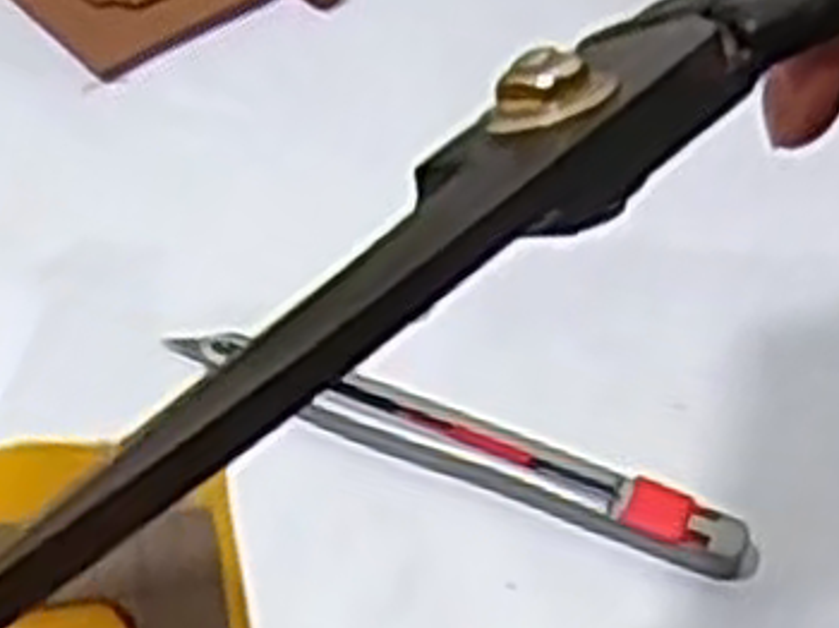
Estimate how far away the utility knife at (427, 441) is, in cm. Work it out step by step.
Edge pixels: (174, 336), (758, 558)
Real size parallel to the image plane ≈ 15.5 cm
Apparent size = √((758 − 174)² + (558 − 336)²) = 625 px
Focal length ≈ 1740 px
Distance from the camera = focal length × real size ÷ apparent size = 1740 × 15.5 ÷ 625 = 43.2 cm
